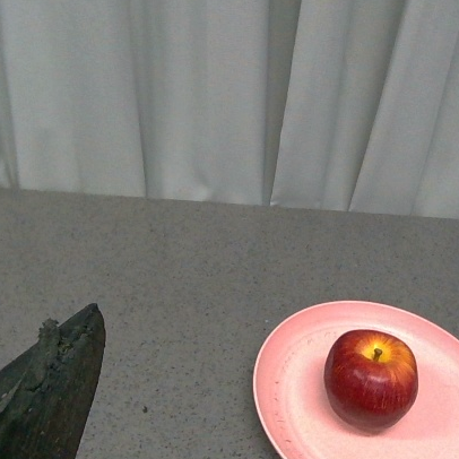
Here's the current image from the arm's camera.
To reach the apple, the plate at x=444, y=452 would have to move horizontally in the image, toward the left.
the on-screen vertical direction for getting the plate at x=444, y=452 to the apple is up
